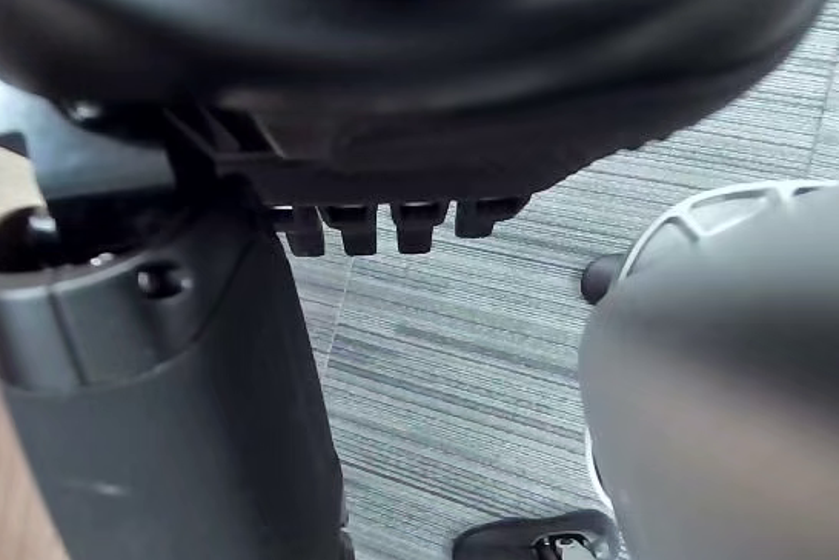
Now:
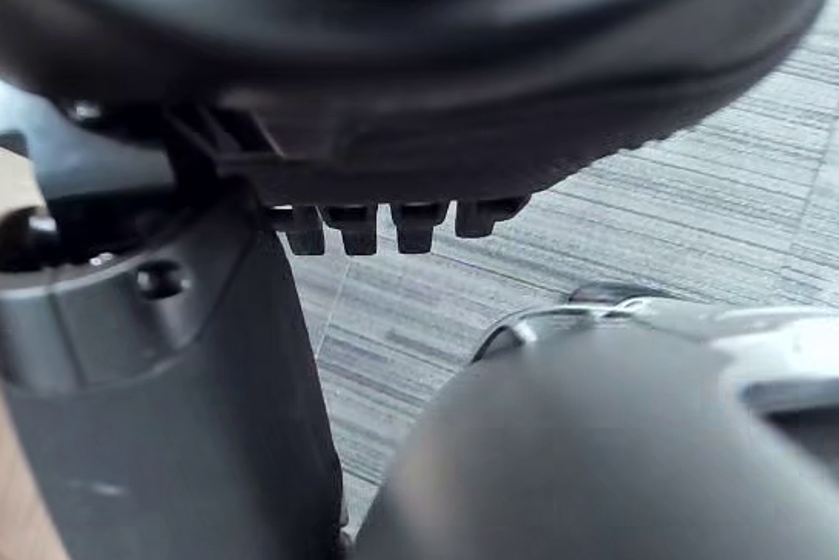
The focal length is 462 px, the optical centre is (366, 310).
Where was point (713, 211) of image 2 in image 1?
[719, 169]
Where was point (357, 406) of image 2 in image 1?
[374, 404]
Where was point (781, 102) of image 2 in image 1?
hidden
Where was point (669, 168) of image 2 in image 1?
hidden
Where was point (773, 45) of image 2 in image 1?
on the gripper
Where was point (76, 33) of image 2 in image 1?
on the gripper
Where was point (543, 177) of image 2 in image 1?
on the gripper
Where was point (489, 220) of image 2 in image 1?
on the gripper
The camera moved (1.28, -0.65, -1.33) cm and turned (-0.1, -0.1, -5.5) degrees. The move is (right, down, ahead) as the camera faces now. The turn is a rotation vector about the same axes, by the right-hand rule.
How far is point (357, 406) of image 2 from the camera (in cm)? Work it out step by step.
In image 1: (374, 404)
Lens distortion: small
Corrected for the turn = (374, 404) rotated by (0.1, 0.1, 5.5) degrees = (366, 404)
Shift in x = 366 - 357 = 9 px, too small to triangulate
Depth by eye ≈ 63.1 cm
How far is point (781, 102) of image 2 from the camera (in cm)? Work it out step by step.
In image 1: hidden, so can't triangulate
Depth by eye ≈ 51.9 cm
